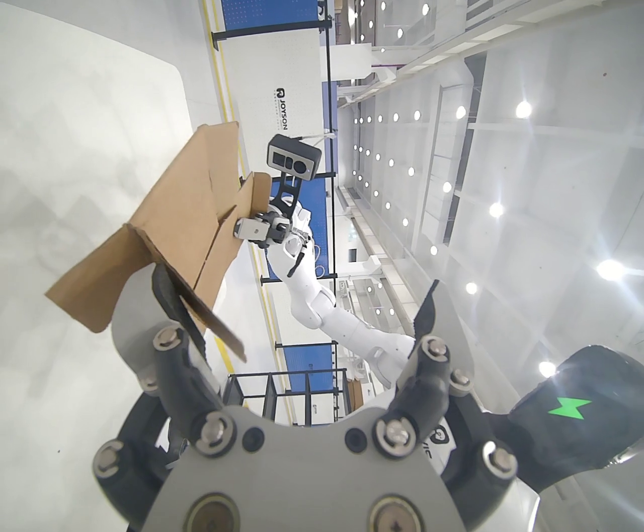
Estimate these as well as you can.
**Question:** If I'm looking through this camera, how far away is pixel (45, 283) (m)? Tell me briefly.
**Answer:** From where the picture was taken, pixel (45, 283) is about 0.227 meters away.

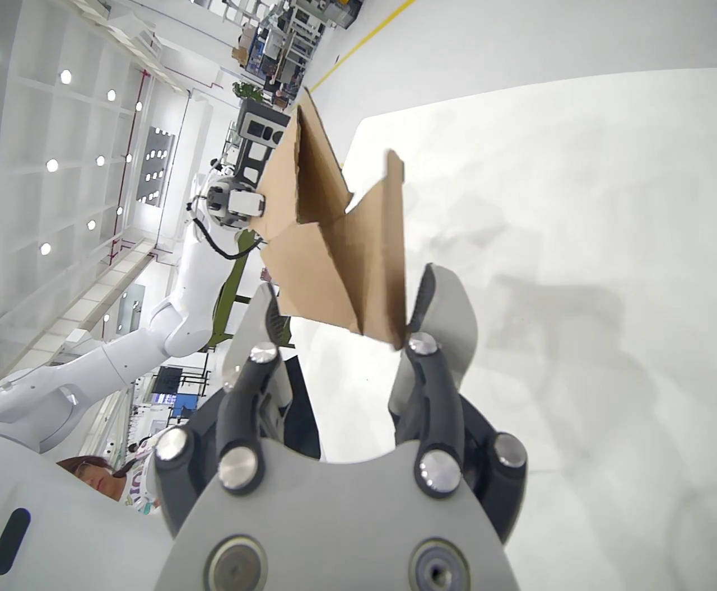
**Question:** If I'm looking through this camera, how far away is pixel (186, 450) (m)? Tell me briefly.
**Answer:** From where the picture was taken, pixel (186, 450) is about 0.064 meters away.

